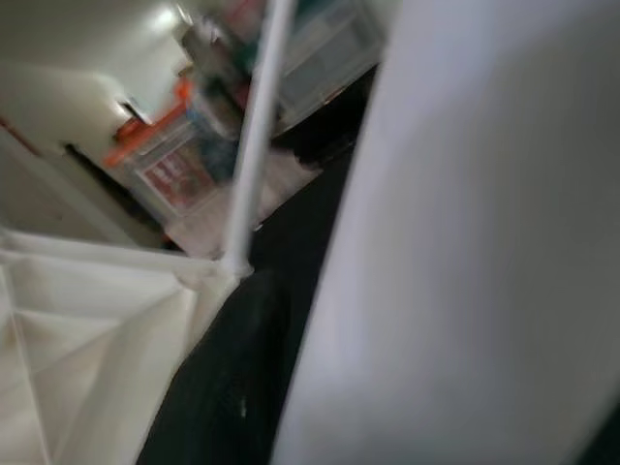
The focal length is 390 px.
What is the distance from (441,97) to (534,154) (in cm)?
2.6

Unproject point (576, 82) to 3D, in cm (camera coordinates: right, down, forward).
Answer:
(5.7, -3.2, 8.5)

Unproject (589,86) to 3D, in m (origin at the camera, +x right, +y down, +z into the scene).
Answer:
(0.060, -0.031, 0.085)

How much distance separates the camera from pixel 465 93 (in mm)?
97

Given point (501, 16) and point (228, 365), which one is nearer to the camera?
point (228, 365)

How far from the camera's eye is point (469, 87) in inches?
3.79

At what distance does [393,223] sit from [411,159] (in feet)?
0.056

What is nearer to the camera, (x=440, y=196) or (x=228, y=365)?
(x=228, y=365)

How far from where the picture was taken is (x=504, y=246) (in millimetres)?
89

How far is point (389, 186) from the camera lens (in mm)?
103

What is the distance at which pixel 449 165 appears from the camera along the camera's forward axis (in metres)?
0.096

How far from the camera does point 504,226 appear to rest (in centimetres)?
9.0

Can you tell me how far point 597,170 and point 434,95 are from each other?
0.133 ft

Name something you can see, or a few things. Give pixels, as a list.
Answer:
- tube (254, 145)

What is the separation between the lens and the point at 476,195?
9.2 centimetres

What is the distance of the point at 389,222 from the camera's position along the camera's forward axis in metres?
0.099

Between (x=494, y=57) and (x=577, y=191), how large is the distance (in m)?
0.037
